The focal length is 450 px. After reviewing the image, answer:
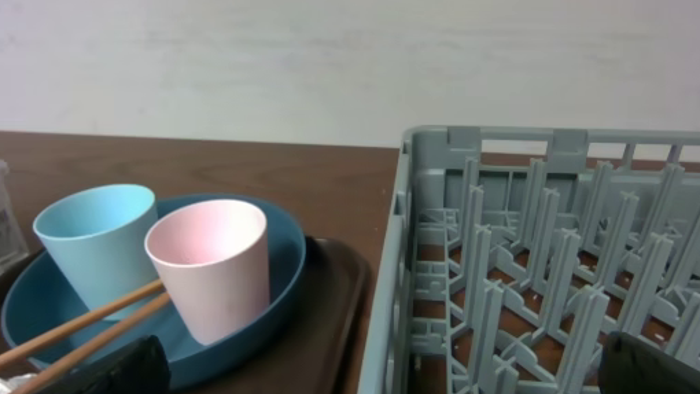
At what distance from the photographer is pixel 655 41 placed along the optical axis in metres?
0.471

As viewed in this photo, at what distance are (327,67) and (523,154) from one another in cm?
27.5

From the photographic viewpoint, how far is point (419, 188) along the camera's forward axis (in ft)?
1.341

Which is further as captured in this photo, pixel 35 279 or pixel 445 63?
pixel 445 63

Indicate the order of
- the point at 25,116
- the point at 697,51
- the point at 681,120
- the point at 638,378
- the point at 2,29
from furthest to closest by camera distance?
the point at 25,116 > the point at 2,29 > the point at 681,120 > the point at 697,51 > the point at 638,378

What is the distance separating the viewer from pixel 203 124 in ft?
2.129

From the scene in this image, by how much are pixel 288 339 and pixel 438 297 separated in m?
0.117

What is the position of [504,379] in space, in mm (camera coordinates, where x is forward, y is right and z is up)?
(195, 70, -83)

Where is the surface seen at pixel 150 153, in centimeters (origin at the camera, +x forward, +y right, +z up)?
(62.9, -27.4, 6.0)

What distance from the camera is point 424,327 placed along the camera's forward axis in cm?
30.5

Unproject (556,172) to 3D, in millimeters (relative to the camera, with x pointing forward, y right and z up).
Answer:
(383, 182, 22)

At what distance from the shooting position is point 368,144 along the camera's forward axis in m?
0.608

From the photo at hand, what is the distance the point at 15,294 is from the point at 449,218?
337mm

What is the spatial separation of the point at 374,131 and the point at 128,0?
351 millimetres

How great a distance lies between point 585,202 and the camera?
387mm

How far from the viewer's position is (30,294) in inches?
12.34

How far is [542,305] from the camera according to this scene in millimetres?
303

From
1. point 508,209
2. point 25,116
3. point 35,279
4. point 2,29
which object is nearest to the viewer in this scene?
point 35,279

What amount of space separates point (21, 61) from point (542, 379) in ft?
2.531

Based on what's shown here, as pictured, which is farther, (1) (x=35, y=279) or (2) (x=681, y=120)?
(2) (x=681, y=120)

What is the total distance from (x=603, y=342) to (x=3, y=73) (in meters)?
0.829

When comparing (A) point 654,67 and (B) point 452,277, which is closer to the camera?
(B) point 452,277

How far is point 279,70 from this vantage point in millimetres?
584
